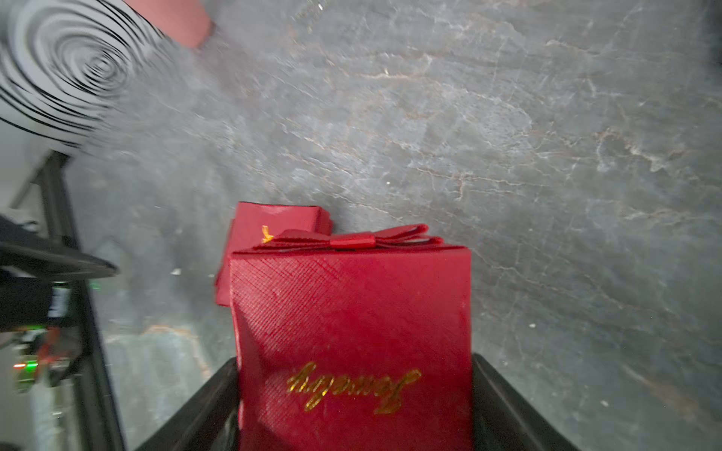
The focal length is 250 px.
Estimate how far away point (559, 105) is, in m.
0.182
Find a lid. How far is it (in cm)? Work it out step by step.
Location: (351, 313)
Endpoints: (236, 342), (470, 342)
Apparent size = 470 - 236 = 234 px
Physical size ≈ 7.4 cm
Distance from the camera = focal length × physical size / apparent size = 250 × 7.4 / 234 = 7.9 cm
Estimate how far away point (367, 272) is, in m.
0.080
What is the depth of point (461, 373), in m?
0.079
